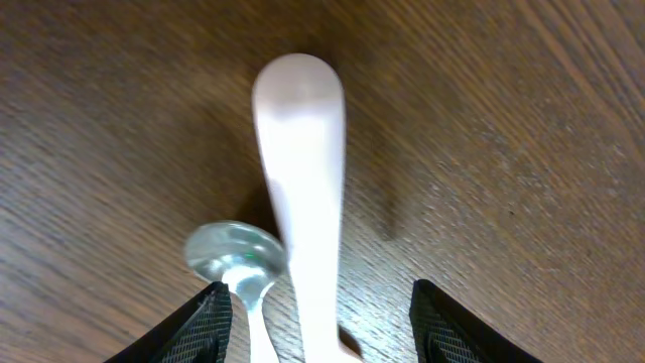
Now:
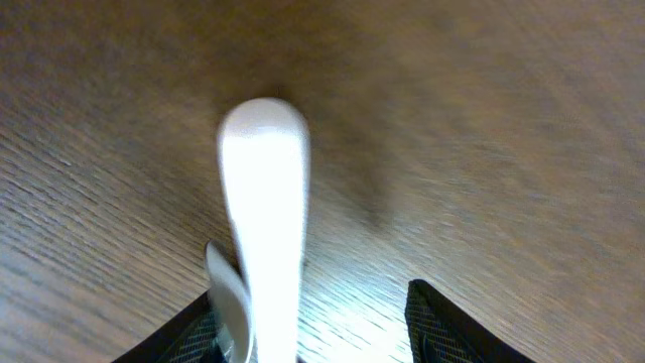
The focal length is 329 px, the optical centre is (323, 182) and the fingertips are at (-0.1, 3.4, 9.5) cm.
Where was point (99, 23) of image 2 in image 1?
out of view
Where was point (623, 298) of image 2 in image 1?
[618, 303]
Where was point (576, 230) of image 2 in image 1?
[571, 224]
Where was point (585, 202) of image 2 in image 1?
[582, 194]
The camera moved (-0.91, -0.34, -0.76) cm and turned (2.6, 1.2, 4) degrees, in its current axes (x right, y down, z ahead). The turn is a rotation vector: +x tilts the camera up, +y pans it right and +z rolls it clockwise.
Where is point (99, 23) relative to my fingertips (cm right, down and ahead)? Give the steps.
In image 1: out of view, so can't triangulate
Depth: about 7.8 cm
Right of the camera = (x - centre x) * depth / focal length = (99 - 323) * 7.8 / 329 = -5.3 cm
Down from the camera = (y - centre y) * depth / focal length = (23 - 182) * 7.8 / 329 = -3.8 cm
From the fingertips = (right, down, depth) - fingertips = (-5.3, -3.8, 7.8) - (-0.1, 3.4, 9.5) = (-5.2, -7.2, -1.7) cm
If I closed now, would that point be between the fingertips? no
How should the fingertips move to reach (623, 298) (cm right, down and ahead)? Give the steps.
In image 1: (618, 303)
Lens distortion: small
With the camera's turn undone = (618, 303) rotated by (-2.6, -1.2, -4) degrees = (619, 297)
Disparity in x = 619 - 623 = -4 px, too small to triangulate
Depth: about 14.0 cm
Right of the camera = (x - centre x) * depth / focal length = (623 - 323) * 14.0 / 329 = 12.8 cm
Down from the camera = (y - centre y) * depth / focal length = (298 - 182) * 14.0 / 329 = 4.9 cm
From the fingertips = (right, down, depth) - fingertips = (12.8, 4.9, 14.0) - (-0.1, 3.4, 9.5) = (12.9, 1.5, 4.5) cm
If I closed now, would that point be between the fingertips? no
